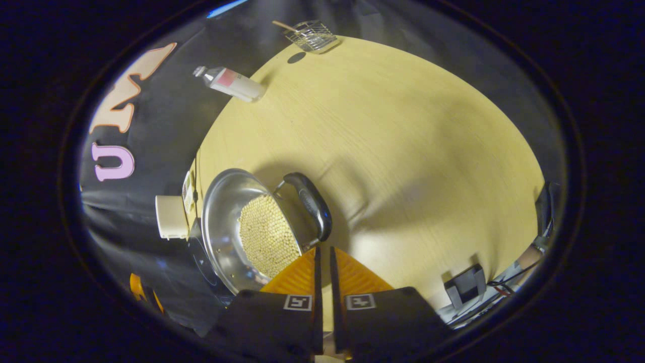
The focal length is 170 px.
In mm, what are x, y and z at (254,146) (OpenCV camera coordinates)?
(-141, -92, 305)

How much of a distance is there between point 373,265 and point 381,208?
0.08 m

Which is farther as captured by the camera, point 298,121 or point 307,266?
point 298,121

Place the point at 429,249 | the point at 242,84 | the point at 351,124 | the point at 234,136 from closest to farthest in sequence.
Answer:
the point at 429,249 → the point at 351,124 → the point at 242,84 → the point at 234,136

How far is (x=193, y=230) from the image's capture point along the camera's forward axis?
36.8 centimetres

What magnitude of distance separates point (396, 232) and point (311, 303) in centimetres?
14.2

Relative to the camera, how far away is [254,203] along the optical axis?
269 millimetres

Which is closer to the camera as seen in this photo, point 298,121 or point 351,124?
point 351,124

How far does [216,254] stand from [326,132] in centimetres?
32.3

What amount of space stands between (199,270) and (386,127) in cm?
69.3

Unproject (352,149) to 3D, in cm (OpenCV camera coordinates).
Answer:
(3.9, -5.3, 20.2)

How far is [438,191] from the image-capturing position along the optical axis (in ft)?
0.48

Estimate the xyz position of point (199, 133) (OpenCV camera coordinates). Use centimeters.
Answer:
(-47.1, -22.7, 45.2)

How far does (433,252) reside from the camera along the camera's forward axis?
14.1cm

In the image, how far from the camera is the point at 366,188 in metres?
0.19

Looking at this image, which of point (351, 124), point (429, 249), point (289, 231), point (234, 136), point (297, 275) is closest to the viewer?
point (297, 275)

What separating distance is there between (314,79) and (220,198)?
1.004 ft

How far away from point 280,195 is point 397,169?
174 millimetres

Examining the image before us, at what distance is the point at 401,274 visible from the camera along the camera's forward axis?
155 mm

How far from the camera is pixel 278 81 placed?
0.979ft

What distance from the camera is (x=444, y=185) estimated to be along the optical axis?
144mm

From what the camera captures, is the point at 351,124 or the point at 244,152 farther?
the point at 244,152

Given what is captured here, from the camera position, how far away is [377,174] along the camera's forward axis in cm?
18.5
